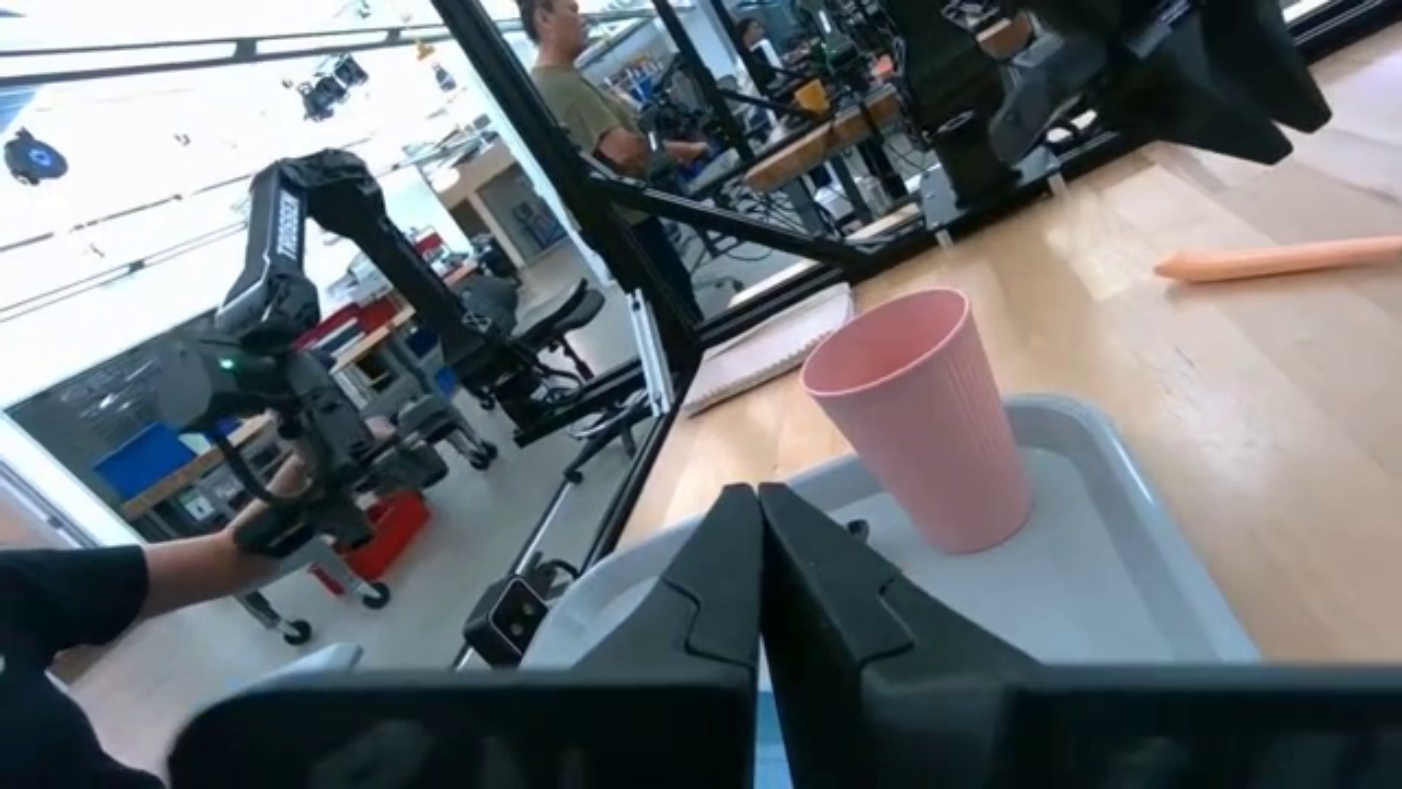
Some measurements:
**Question:** what's the camera-frame offset from the orange handle located at column 1194, row 266 to the cup located at column 936, row 415 (left/right, up/down, forward/back)? I need it in cm. Positive means right and up and forward.
**Answer:** -19.4, -8.3, -12.0

**Question:** Is the cup narrow enough to fit between the fingers when they open to 3.1 cm?
**Answer:** No.

